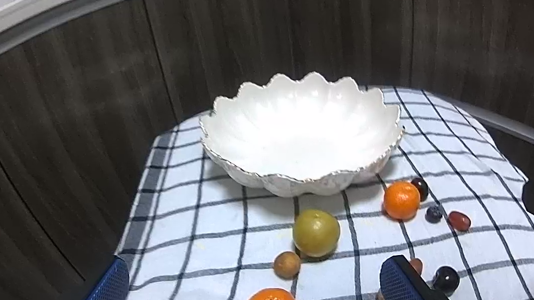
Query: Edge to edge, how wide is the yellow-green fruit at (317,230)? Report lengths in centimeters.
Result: 4.6 cm.
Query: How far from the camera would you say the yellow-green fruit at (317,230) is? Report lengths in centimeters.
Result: 28.2 cm.
